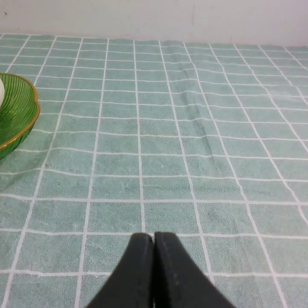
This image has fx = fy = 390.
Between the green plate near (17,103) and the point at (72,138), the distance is 7.7 centimeters.
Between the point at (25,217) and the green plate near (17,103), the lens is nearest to the point at (25,217).
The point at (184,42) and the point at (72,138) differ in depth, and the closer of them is the point at (72,138).
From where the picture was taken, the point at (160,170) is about 40.1 centimeters away.
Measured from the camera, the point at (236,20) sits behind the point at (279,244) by 43.0 centimeters.
